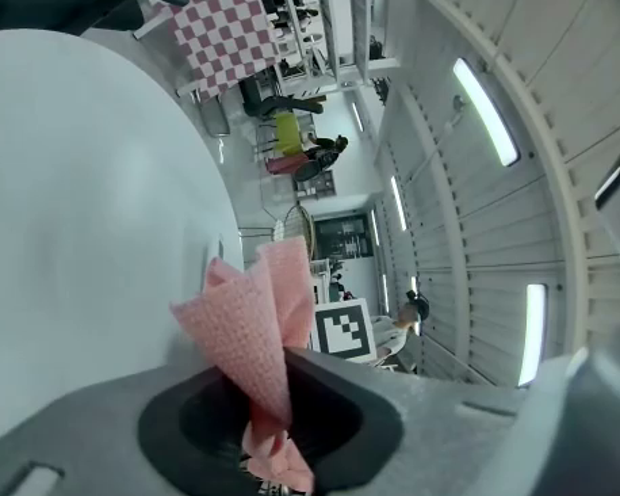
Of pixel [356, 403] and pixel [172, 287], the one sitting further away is pixel [172, 287].
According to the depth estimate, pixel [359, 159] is 4.2 m from the camera.
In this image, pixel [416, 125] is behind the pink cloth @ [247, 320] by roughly 2.9 m.
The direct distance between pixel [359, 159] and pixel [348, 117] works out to 1.0 m.
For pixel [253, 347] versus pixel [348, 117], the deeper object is pixel [348, 117].
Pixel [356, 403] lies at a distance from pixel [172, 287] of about 0.2 m.
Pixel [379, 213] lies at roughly 4.4 m from the camera.
